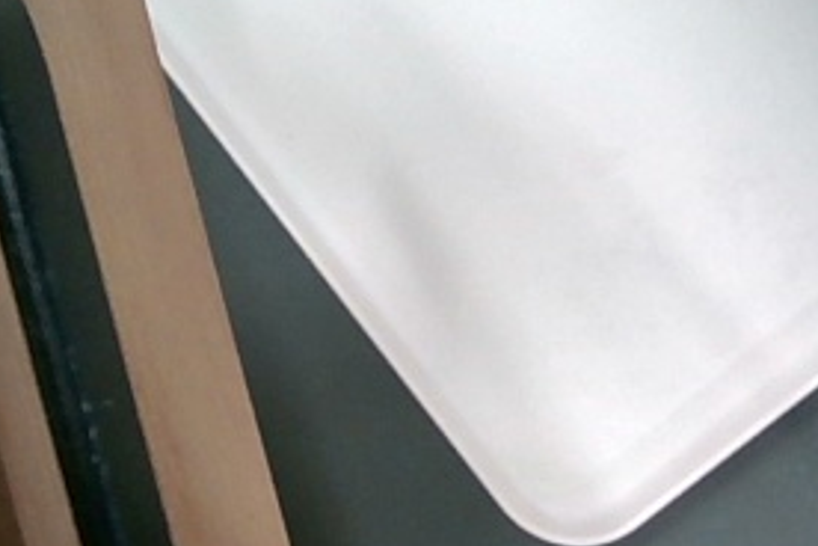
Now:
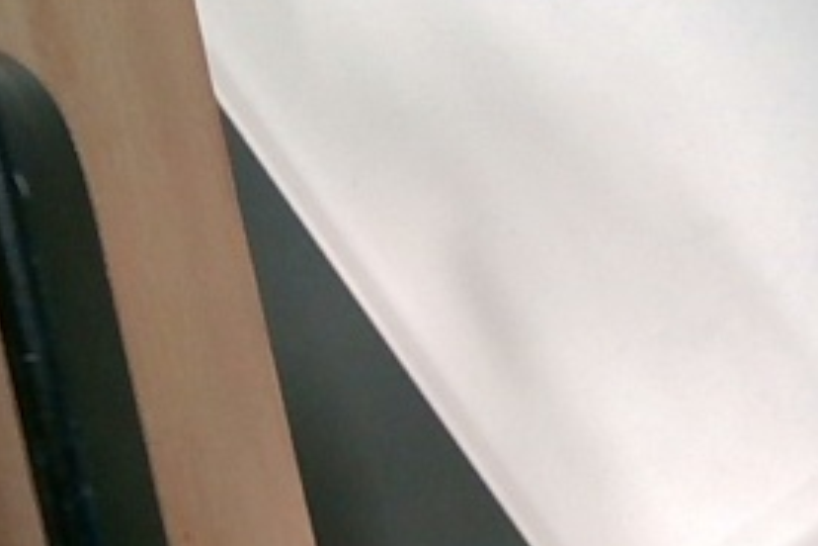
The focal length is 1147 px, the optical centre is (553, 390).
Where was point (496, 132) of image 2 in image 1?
[416, 81]
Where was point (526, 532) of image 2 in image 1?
[457, 445]
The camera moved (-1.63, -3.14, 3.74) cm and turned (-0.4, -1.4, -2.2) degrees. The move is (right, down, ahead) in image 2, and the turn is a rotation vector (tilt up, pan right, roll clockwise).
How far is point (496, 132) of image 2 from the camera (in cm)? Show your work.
Same point in image 1: (416, 81)
Lens distortion: small
Without the rotation = (416, 81) rotated by (0.4, 1.4, 2.2) degrees = (456, 69)
Parallax in y = 69 - 132 = -63 px
Pixels from centre = 69 - 390 = -321 px
Depth = (focal length × move down - pixels from centre × move ahead) / parallax = (1147 × (-3.14) - (-321) × 3.74) / (-63) = (-3601.58 - (-1200.54)) / (-63) = -2401.04 / (-63) = 38.1 cm
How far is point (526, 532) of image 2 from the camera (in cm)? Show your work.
Same point in image 1: (457, 445)
Lens distortion: small
Without the rotation = (457, 445) rotated by (0.4, 1.4, 2.2) degrees = (483, 434)
Parallax in y = 434 - 532 = -98 px
Pixels from centre = 434 - 390 = 44 px
Depth = (focal length × move down - pixels from centre × move ahead) / parallax = (1147 × (-3.14) - 44 × 3.74) / (-98) = (-3601.58 - 164.56) / (-98) = -3766.14 / (-98) = 38.4 cm
